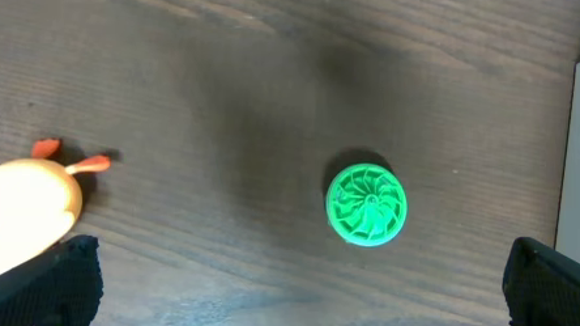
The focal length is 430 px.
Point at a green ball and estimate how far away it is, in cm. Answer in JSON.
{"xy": [367, 203], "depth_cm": 26.8}
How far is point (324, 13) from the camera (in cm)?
34.2
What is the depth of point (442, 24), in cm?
34.5
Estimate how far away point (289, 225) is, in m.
0.288
